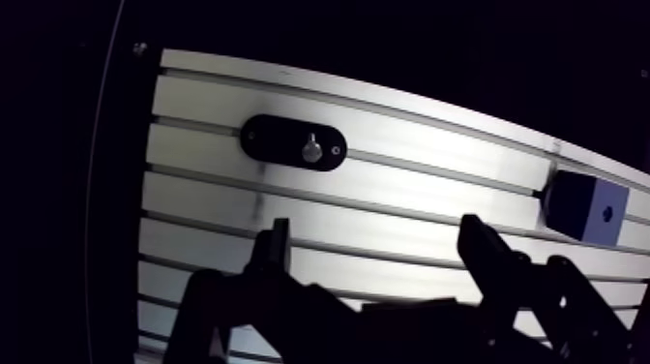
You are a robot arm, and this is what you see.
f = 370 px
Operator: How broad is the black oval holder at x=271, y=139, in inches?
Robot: 1.8 inches
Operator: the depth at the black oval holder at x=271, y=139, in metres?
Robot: 0.354 metres
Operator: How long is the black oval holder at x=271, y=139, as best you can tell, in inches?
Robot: 4.1 inches
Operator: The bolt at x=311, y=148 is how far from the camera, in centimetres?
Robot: 31.4 centimetres
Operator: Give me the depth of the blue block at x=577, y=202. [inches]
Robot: 13.7 inches
